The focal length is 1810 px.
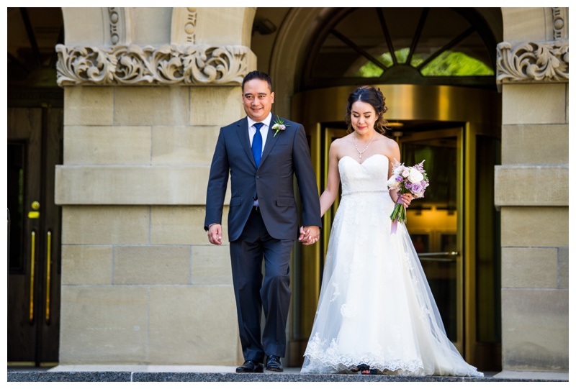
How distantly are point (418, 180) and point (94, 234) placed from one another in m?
5.03

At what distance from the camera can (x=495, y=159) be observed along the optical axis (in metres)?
19.7

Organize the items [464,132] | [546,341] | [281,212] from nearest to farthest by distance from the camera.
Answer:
[281,212]
[546,341]
[464,132]

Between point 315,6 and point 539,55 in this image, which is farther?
point 315,6

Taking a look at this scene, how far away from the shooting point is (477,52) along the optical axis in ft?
64.4

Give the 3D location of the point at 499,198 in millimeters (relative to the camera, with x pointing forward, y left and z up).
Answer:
(15815, -1851, -32)

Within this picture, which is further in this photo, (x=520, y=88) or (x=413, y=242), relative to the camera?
(x=413, y=242)

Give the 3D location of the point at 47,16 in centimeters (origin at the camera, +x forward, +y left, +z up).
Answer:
(2028, 271, 201)

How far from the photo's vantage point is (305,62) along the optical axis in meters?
20.2

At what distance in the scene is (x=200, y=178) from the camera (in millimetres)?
16250

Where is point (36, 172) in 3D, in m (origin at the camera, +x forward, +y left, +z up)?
(20.78, 2.90, 0.25)

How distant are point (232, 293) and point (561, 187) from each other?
3062mm

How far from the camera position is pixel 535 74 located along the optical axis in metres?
15.8

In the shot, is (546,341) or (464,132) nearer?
(546,341)

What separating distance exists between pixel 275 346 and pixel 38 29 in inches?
359

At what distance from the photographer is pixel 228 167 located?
12.6 meters

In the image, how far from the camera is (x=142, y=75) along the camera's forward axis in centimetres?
1632

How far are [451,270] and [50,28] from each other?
17.3ft

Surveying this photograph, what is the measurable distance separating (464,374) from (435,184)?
23.1 ft

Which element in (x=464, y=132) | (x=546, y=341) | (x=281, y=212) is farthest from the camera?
(x=464, y=132)

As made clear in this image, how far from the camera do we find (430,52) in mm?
19718

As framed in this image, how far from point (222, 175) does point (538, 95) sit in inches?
174

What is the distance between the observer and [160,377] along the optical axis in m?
11.5
